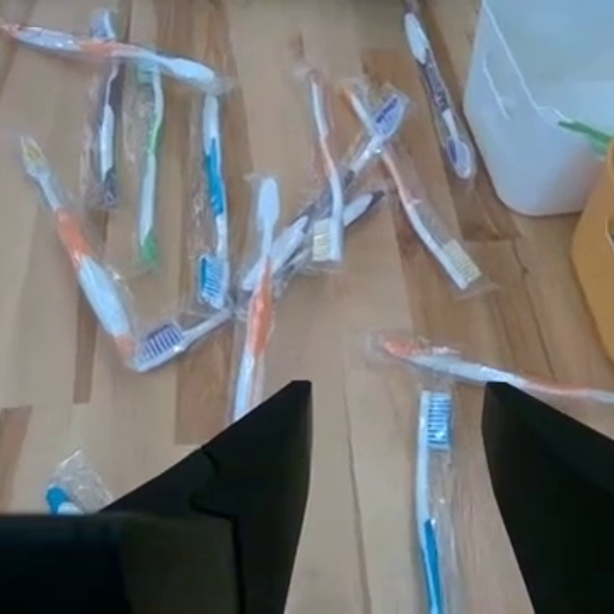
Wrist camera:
> how far to the blue toothbrush at (x=430, y=543) from gripper tips in each direction
0.029 metres right, 0.142 metres down and 0.113 metres forward
